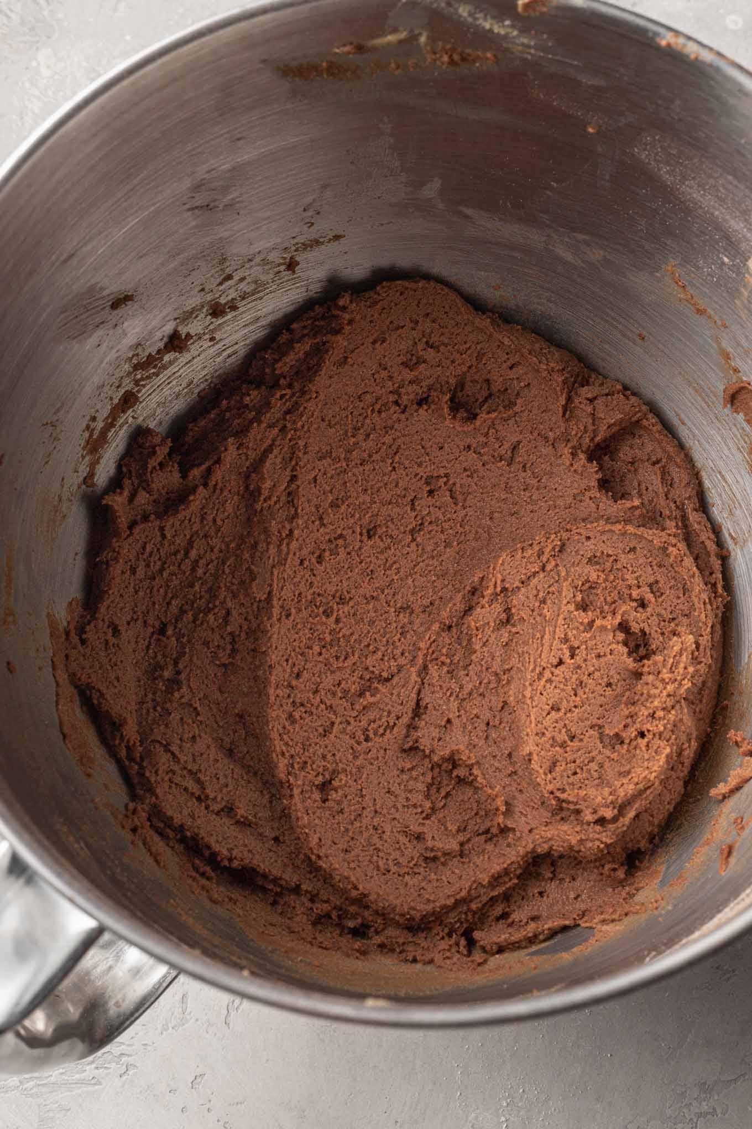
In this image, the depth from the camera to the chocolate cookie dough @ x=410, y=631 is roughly 308 millimetres.
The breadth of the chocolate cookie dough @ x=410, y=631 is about 168 millimetres.
